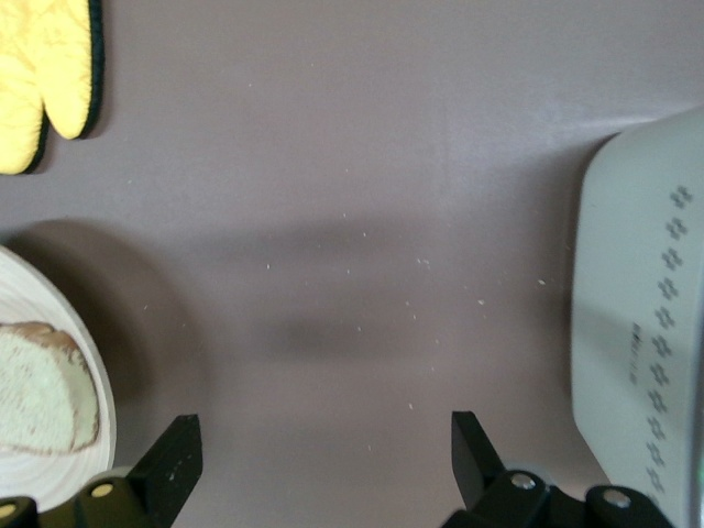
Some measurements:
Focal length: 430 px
**How far the fingers are from the plate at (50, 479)?
1) 8.9 inches
2) 16.3 inches
3) 29.7 inches
4) 4.9 inches**
2

**Is the bread rightward of where the gripper currently is?
1) No
2) Yes**
1

**If the end effector travels 18 inches straight along where it's pointed, does it stop short of the bread?
1) Yes
2) No**
2

